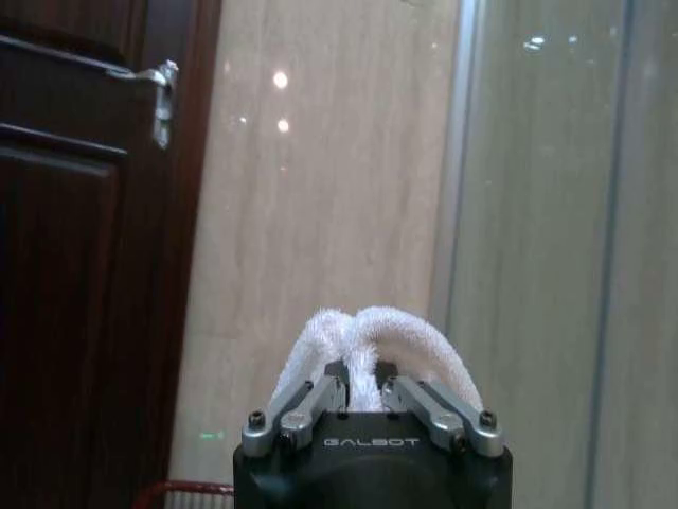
<question>How far is the spot at (141, 140) to the spot at (289, 329) (inches)?</question>
<answer>It's about 18.6 inches.</answer>
<question>Can you measure the spot at (23, 227) to the spot at (177, 174) (inches)?</question>
<answer>It comes to 14.9 inches.</answer>
<question>Estimate the camera's range to the spot at (141, 140). Give it in inches.</question>
<answer>It's about 30.6 inches away.</answer>
<question>The spot at (23, 227): less than 17 inches from camera?</question>
<answer>no</answer>
<question>What is the depth value of the spot at (177, 174) (inches)?</question>
<answer>The depth is 26.6 inches.</answer>
<question>How far back from the lens is the spot at (589, 111) (inches)?</question>
<answer>Roughly 18.6 inches from the viewpoint.</answer>
